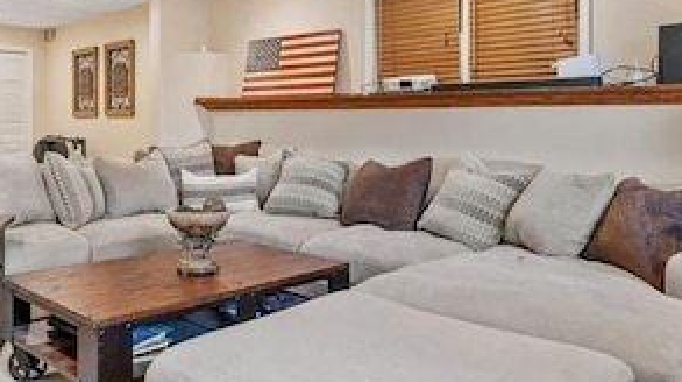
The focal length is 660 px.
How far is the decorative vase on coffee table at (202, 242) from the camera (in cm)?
296.7
